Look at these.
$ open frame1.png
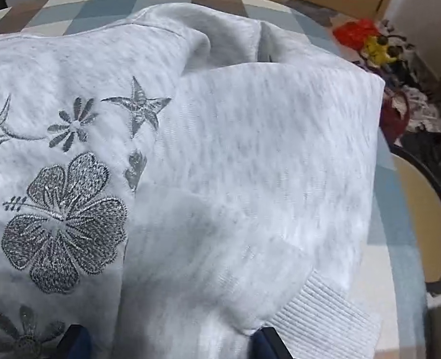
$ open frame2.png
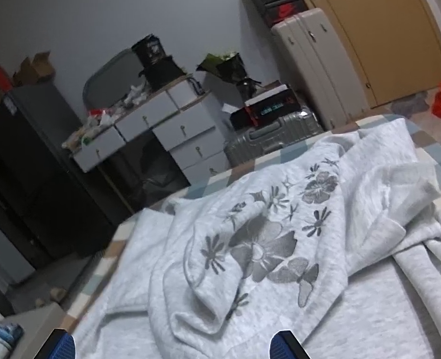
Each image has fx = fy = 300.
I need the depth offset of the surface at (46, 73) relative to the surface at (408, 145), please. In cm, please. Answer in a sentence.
The gap is 156.7 cm.
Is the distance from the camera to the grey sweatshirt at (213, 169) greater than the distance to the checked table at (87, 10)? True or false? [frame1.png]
False
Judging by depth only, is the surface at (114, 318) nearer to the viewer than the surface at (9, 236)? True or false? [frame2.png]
True
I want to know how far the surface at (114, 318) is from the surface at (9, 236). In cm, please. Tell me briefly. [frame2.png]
Just about 251.7 cm.
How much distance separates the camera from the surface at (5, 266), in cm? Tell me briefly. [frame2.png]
Maybe 222.2 cm.
